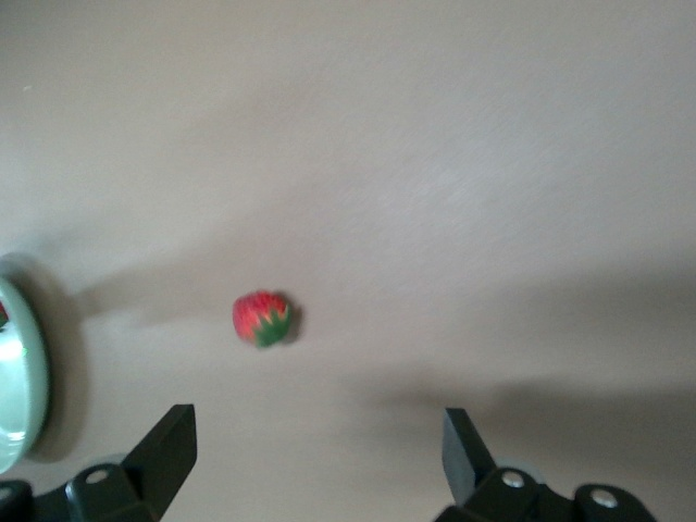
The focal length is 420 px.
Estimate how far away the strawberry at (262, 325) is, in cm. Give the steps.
Actual span ≈ 3.4 cm
Endpoints: (262, 290), (262, 347)
Span in pixels = 347 - 290 = 57 px
Distance from the camera = focal length × actual span / span in pixels = 420 × 3.4 / 57 = 25.1 cm
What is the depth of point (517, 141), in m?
0.19
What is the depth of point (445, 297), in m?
0.21
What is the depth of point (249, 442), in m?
0.28
